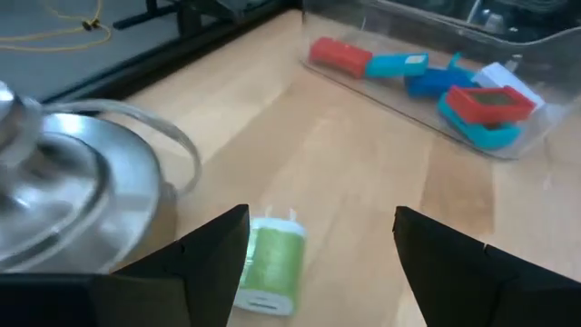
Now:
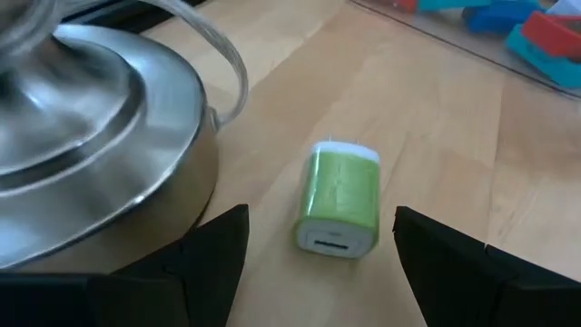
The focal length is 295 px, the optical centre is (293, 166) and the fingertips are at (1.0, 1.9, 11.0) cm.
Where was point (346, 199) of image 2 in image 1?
[272, 270]
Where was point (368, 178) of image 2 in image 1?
[291, 250]
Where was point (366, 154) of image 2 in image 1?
[292, 229]
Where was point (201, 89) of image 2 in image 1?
[158, 168]
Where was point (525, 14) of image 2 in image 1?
[451, 83]
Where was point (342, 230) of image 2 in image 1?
[268, 296]
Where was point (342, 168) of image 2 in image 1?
[271, 243]
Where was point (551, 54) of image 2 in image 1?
[469, 120]
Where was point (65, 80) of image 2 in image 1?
[47, 178]
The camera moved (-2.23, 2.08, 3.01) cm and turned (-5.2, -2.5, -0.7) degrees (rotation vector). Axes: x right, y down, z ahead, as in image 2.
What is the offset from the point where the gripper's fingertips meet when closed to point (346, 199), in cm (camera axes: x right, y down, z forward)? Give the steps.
In image 1: (272, 270)
Lens distortion: small
Without the rotation = (272, 270) rotated by (5.2, 2.5, 0.7) degrees = (284, 240)
Disparity in x = 284 - 346 = -62 px
Pixels from centre = 284 - 293 = -9 px
Depth = (focal length * move right - pixels from centre * move ahead) / disparity = (295 * (-2.23) - (-9) * 3.01) / (-62) = (-657.85 - (-27.09)) / (-62) = -630.76 / (-62) = 10.2 cm
Right of the camera = (x - centre x) * depth / focal length = (346 - 293) * 10.2 / 295 = 1.8 cm
Down from the camera = (y - centre y) * depth / focal length = (199 - 166) * 10.2 / 295 = 1.1 cm
From the fingertips = (right, down, depth) - fingertips = (1.8, 1.1, 10.2) - (1.0, 1.9, 11.0) = (0.8, -0.8, -0.8) cm
Between the fingers? yes
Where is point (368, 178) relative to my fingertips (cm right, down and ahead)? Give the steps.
In image 1: (291, 250)
Lens distortion: small
Without the rotation = (291, 250) rotated by (5.2, 2.5, 0.7) degrees = (303, 222)
Disparity in x = 303 - 368 = -65 px
Pixels from centre = 303 - 293 = 10 px
Depth = (focal length * move right - pixels from centre * move ahead) / disparity = (295 * (-2.23) - 10 * 3.01) / (-65) = (-657.85 - 30.1) / (-65) = -687.95 / (-65) = 10.6 cm
Right of the camera = (x - centre x) * depth / focal length = (368 - 293) * 10.6 / 295 = 2.7 cm
Down from the camera = (y - centre y) * depth / focal length = (178 - 166) * 10.6 / 295 = 0.4 cm
From the fingertips = (right, down, depth) - fingertips = (2.7, 0.4, 10.6) - (1.0, 1.9, 11.0) = (1.7, -1.5, -0.4) cm
Between the fingers? maybe
